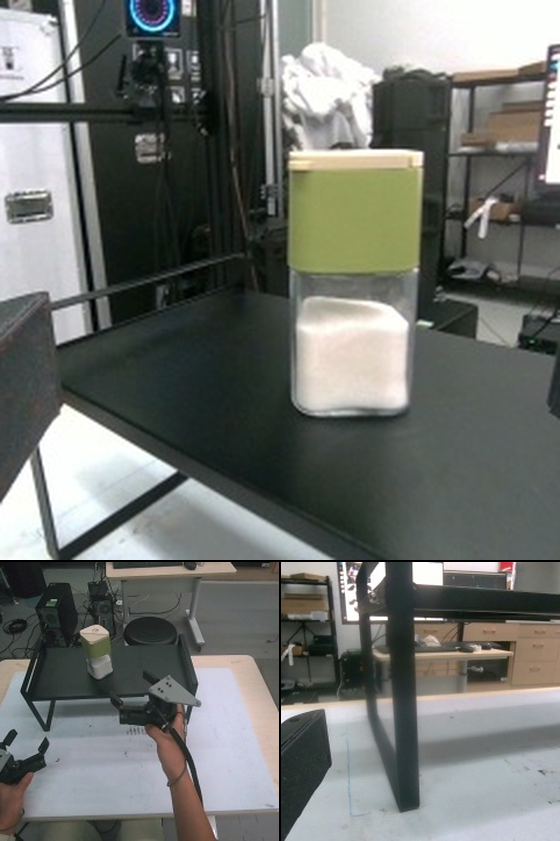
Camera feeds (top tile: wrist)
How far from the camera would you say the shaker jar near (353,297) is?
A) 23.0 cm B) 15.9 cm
A
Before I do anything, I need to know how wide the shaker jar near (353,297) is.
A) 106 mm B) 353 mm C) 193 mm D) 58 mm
D
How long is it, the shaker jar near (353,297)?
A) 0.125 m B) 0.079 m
A
